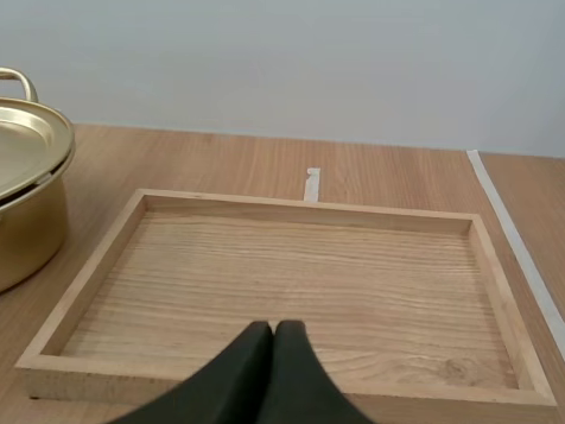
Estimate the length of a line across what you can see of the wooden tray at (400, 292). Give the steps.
Physical span ≈ 25.7 cm
Edge pixels: (66, 291), (523, 326)
Span in the image = √((523 − 66)² + (326 − 291)²) = 458 px
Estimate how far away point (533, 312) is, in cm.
29.9
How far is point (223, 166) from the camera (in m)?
0.423
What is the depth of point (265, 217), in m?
0.345
